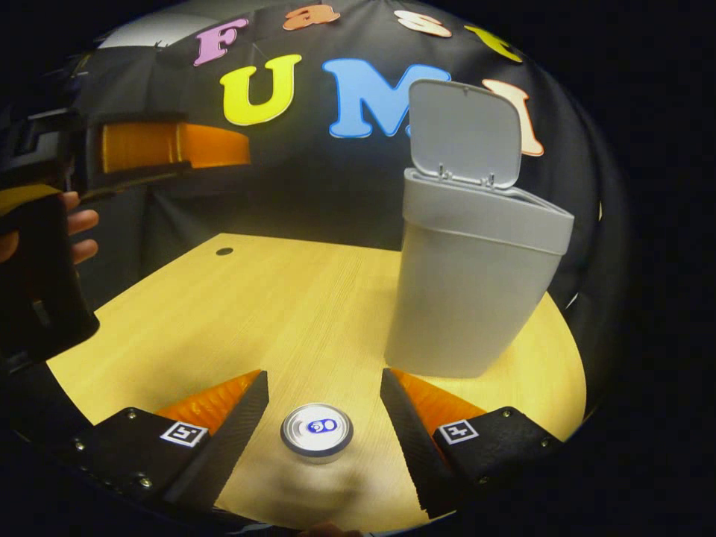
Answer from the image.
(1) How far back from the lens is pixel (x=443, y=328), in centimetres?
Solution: 25.4 centimetres
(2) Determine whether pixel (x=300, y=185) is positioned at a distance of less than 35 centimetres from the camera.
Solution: No
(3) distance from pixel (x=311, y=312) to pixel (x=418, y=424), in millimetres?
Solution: 350 millimetres
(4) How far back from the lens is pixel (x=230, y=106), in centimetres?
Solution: 47.8 centimetres
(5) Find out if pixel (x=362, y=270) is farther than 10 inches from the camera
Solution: Yes
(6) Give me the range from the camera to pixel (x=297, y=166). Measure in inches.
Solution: 22.7 inches
